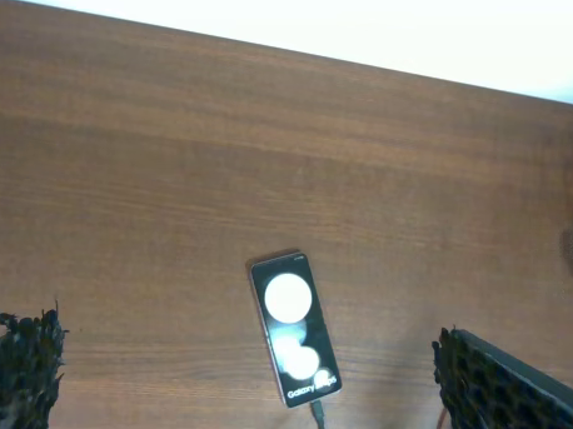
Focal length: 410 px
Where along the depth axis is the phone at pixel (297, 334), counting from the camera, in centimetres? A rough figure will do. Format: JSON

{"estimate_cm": 47}

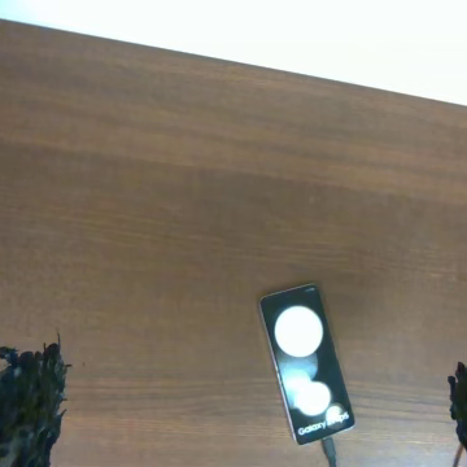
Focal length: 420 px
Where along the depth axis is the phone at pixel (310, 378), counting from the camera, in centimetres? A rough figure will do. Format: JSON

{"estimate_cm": 47}

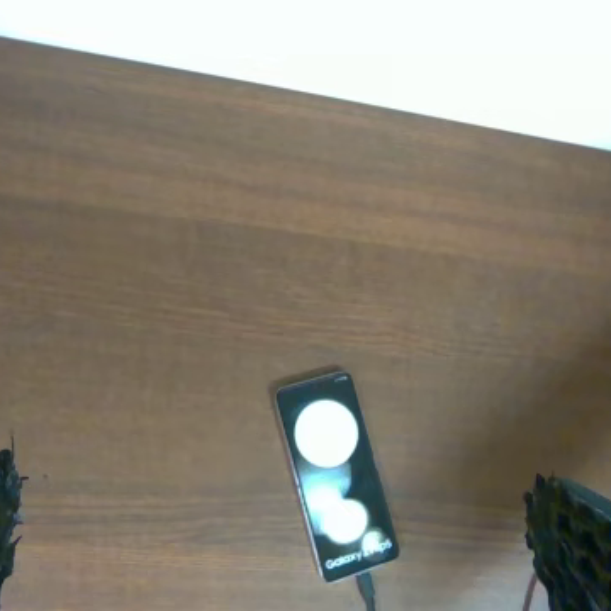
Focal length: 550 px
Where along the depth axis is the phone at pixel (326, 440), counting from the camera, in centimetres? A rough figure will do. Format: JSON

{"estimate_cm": 47}

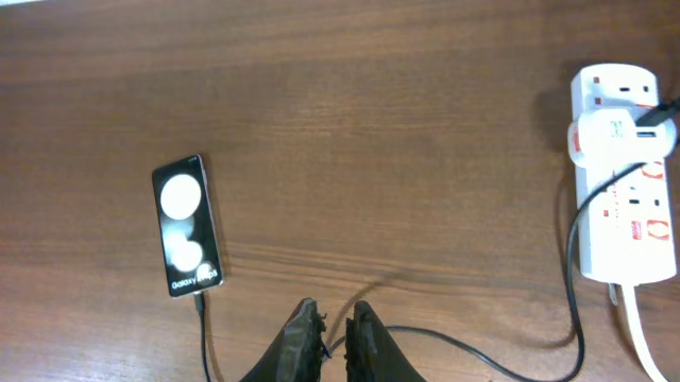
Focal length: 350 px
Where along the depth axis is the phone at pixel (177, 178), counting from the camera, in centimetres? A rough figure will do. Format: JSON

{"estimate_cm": 43}

